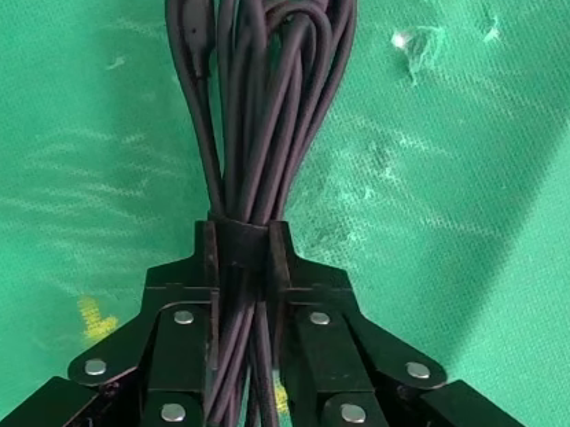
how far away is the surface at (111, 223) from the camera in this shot 12.1 inches
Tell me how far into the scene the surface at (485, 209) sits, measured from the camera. 12.7 inches
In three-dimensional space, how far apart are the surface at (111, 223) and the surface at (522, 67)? 8.6 inches
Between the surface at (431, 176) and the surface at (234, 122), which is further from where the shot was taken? the surface at (431, 176)
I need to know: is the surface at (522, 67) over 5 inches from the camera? yes
